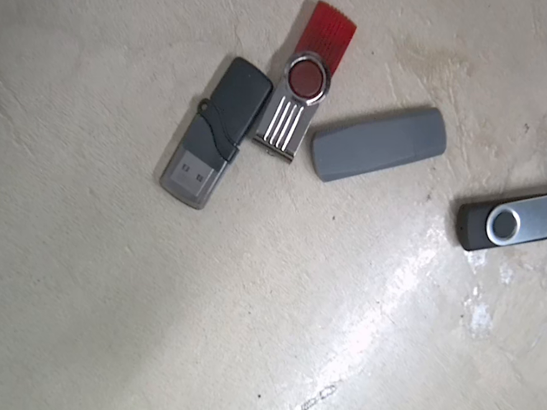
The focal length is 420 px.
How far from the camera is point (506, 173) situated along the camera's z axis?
0.17 m

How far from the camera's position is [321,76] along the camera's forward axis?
0.16m

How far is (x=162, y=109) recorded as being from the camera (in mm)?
162

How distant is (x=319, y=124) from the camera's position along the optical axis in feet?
0.54

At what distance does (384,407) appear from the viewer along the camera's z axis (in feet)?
0.57

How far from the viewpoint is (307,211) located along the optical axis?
0.17m

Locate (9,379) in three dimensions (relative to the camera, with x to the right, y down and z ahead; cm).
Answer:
(-10.0, 6.3, 16.5)

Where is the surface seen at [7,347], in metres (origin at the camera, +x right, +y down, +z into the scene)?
(-0.099, 0.051, 0.164)

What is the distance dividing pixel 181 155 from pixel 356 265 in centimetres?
7.9

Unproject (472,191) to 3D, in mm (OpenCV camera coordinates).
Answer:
(85, -5, 171)

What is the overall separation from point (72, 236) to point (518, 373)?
197 millimetres

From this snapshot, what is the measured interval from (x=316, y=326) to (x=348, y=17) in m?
0.11

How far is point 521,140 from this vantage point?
0.560 feet

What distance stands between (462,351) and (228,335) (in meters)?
0.10

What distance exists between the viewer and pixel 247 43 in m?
0.16

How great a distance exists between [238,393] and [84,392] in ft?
0.19

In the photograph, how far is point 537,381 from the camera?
0.18 m

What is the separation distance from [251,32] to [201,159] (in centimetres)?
4.8
